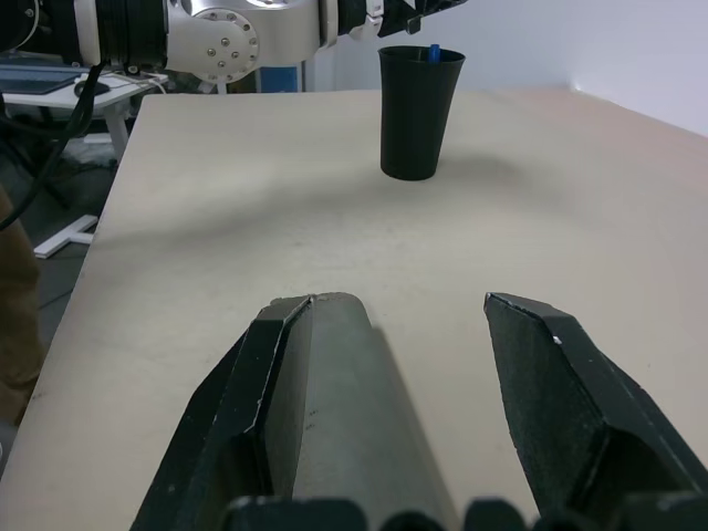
Depth estimate for the spot at pixel (164, 303), please. Measure in meters. Just the number.
0.277
What is the depth value of the spot at pixel (594, 483), in meters? Just the number.
0.063
Is the spot at pixel (272, 20) farther from the camera than the spot at pixel (137, 361)? Write 1 for yes and 0 for no.
1
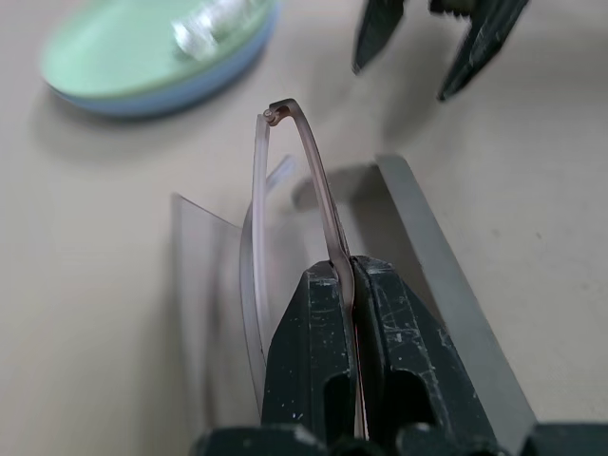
Depth estimate for the spot at pixel (455, 323), please. Measure in meters. Just the number.
0.131
What is the depth value of the spot at pixel (181, 141), in meters? Just the number.
0.247
Is the spot at pixel (154, 389) farther from the camera than the spot at pixel (556, 386)? Write 1 for yes and 0 for no.
1
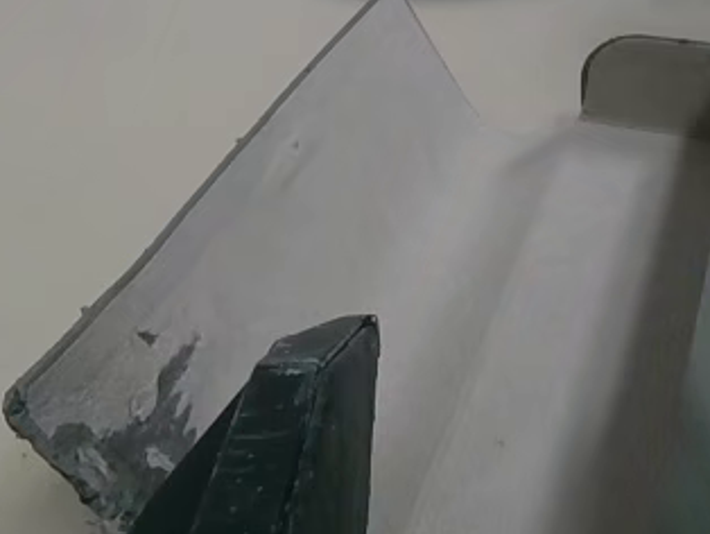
Depth estimate for the spot at pixel (661, 245), please. Measure in meters. Just the number.
0.195
What is the depth value of the spot at pixel (258, 406), in meters? Just the number.
0.077
Is the spot at pixel (532, 182) farther from the camera than the spot at pixel (143, 521)? Write 1 for yes and 0 for no.
1
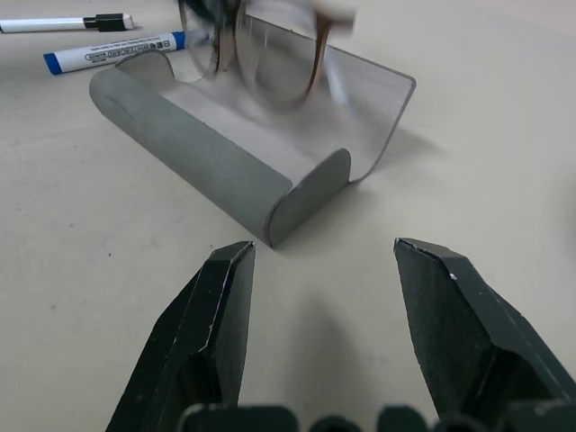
Depth estimate for the spot at pixel (61, 26), please. Measure in meters. Just the number.
0.304
What is the depth value of the spot at pixel (354, 168), in meters? Just the number.
0.195
Is the spot at pixel (79, 343) farther from the camera than the spot at pixel (112, 192)? Write 1 for yes and 0 for no.
0
